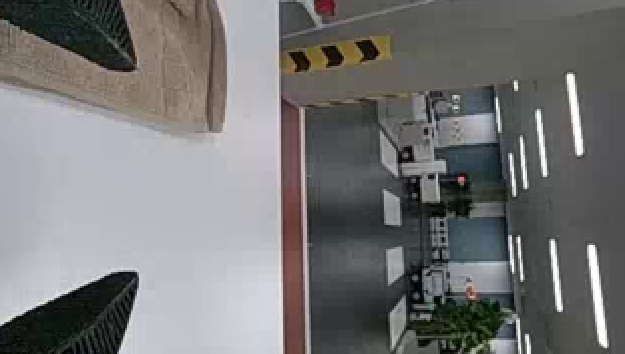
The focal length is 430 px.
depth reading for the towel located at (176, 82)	0.41 m
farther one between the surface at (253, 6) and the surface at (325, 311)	the surface at (325, 311)
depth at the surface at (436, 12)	2.11 m
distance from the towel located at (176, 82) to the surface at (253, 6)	0.26 m
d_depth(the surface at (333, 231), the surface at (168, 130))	3.53 m
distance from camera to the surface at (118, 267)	0.35 m
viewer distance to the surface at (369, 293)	5.17 m
